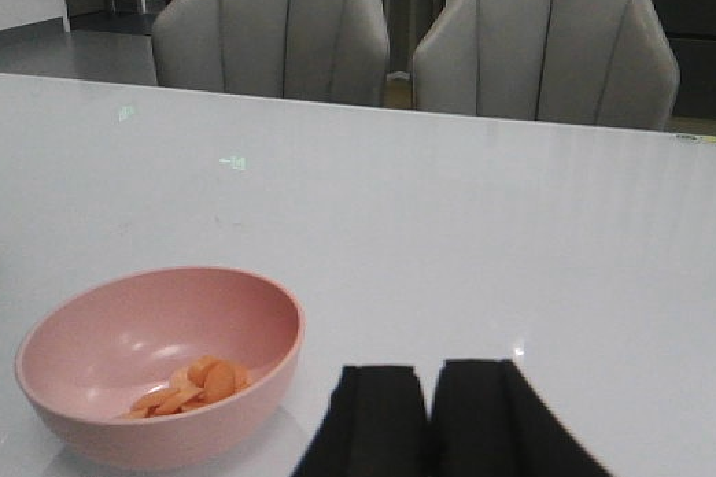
The bowl at pixel <113, 344> is approximately 0.126m in width.
